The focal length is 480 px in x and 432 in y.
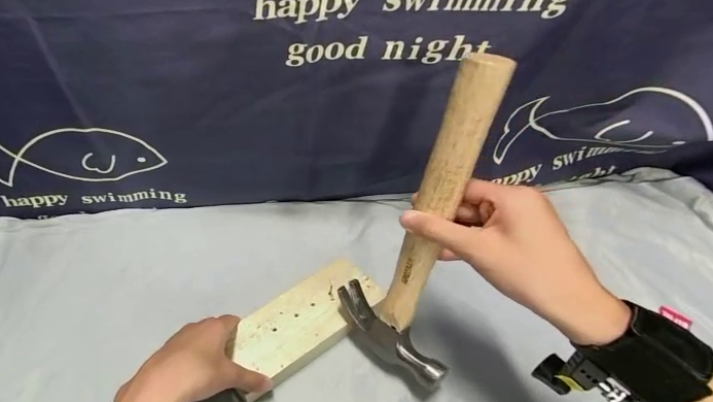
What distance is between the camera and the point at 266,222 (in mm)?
668

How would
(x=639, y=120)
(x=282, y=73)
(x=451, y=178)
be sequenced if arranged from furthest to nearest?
1. (x=639, y=120)
2. (x=282, y=73)
3. (x=451, y=178)

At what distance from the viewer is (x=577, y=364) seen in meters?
0.357

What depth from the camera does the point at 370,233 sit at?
665mm

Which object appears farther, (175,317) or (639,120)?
(639,120)

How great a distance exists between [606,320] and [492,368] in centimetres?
23.8

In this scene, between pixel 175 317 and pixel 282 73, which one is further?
pixel 175 317

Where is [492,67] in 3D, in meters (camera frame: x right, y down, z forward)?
(0.083, -0.092, 0.333)

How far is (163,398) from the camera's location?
1.092ft

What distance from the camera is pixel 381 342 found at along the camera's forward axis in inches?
19.32

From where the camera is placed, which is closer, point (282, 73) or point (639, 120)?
point (282, 73)

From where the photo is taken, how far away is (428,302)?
0.607 metres

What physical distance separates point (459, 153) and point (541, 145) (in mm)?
345

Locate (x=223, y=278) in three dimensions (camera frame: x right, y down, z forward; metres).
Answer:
(-0.172, 0.112, 0.600)

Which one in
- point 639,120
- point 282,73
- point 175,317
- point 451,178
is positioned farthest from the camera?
point 639,120

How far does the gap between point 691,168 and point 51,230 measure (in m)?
0.860

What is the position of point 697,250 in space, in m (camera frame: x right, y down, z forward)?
(0.411, 0.070, 0.679)

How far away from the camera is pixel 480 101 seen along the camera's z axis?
0.343m

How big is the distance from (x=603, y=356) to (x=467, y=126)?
7.33 inches

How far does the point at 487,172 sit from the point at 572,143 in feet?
0.389

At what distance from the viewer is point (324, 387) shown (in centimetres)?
49.9

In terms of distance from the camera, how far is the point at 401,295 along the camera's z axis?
455mm

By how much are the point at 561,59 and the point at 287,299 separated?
38.5cm
